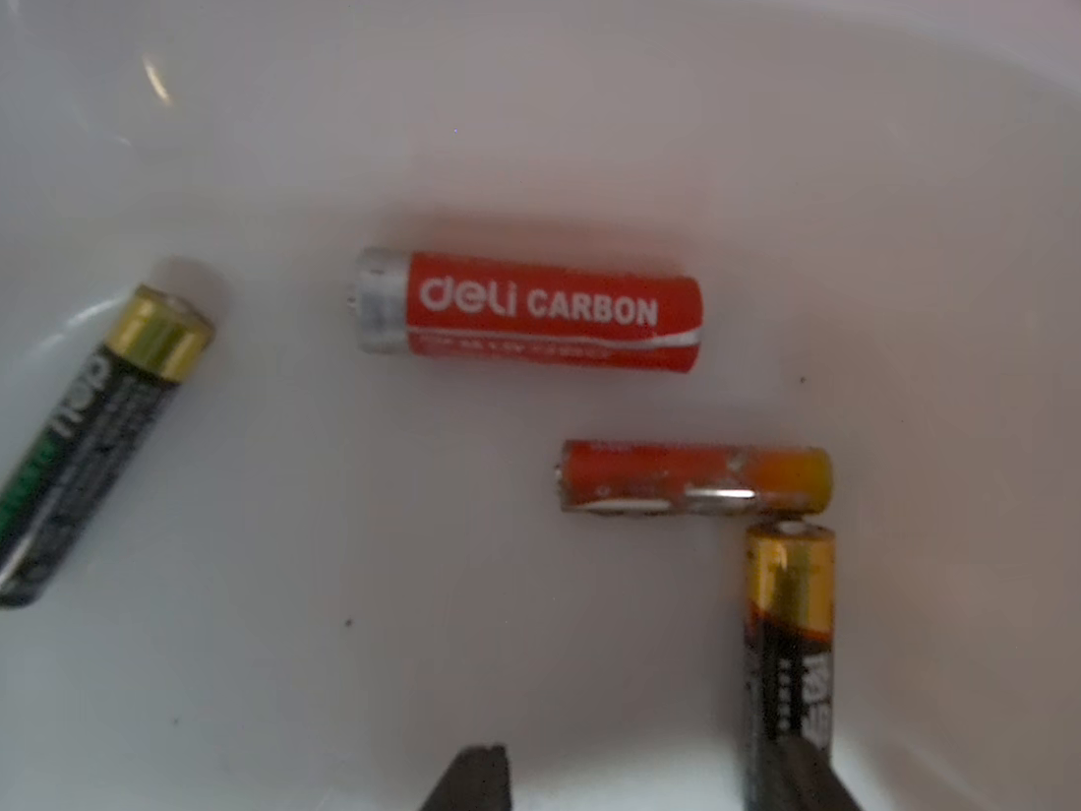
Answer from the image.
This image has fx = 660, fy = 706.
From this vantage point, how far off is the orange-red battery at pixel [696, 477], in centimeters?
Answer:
Estimated at 10.3cm.
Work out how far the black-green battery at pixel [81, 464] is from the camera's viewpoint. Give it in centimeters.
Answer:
It's 8.7cm away.
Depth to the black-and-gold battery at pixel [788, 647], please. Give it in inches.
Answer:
Approximately 4.0in.
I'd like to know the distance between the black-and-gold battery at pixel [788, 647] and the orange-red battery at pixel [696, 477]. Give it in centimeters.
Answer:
Around 2.8cm, point to point.
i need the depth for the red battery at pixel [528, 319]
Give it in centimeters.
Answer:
Close to 9.3cm.
